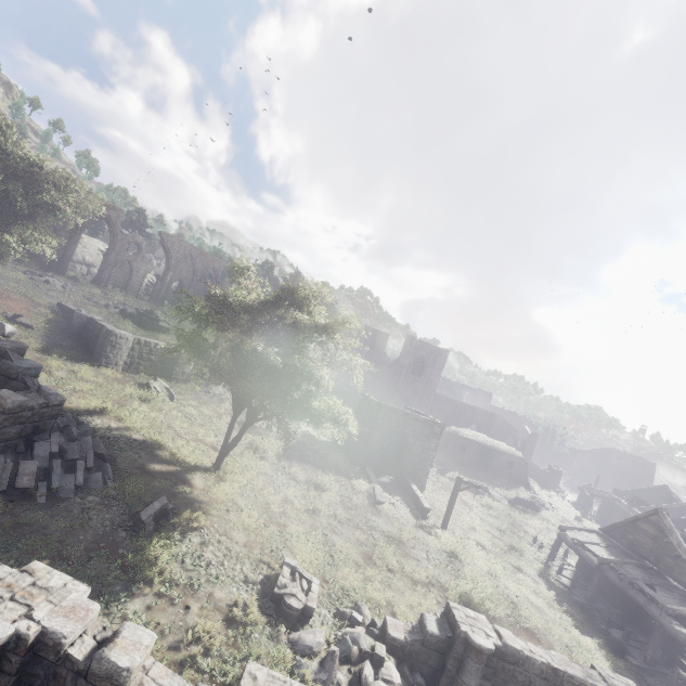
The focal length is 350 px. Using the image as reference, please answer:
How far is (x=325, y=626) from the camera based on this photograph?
10.3 metres

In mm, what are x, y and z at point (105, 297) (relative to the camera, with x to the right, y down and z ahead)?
(-25303, -4823, 36909)

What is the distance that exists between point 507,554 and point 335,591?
15.7m

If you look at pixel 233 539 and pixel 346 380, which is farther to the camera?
pixel 346 380

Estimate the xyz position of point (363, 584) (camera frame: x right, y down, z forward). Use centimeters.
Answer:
(77, 907, 1304)

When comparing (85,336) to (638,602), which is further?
(85,336)

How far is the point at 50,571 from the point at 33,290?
95.1 feet

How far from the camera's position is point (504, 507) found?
103 ft

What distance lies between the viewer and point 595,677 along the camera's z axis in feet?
33.8

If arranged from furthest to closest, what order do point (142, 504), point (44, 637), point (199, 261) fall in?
point (199, 261), point (142, 504), point (44, 637)

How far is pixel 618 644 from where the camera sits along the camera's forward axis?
56.2 feet

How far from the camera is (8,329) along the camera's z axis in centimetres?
1166

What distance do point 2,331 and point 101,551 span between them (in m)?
7.96

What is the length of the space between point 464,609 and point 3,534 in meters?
13.1

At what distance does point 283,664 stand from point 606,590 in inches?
912

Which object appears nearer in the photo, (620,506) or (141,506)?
(141,506)

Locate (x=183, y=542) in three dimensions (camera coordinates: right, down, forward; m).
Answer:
(-5.01, 6.28, 10.93)

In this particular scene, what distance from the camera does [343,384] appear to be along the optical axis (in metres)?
44.6

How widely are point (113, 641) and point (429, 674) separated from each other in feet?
29.4

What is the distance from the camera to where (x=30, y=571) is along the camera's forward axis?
6.61 metres

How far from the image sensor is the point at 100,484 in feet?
38.3

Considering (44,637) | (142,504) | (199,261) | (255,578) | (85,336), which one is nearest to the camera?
(44,637)

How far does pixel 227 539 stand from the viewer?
11895 millimetres
